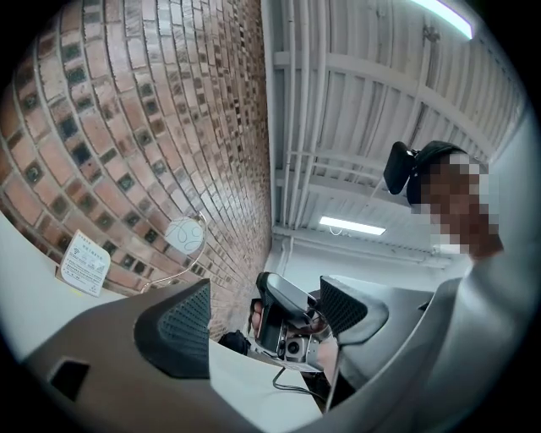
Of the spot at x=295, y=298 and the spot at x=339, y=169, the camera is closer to the spot at x=295, y=298.
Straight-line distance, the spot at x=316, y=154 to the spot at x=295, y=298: 1.73 m.
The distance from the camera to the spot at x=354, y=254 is 2.76 m.
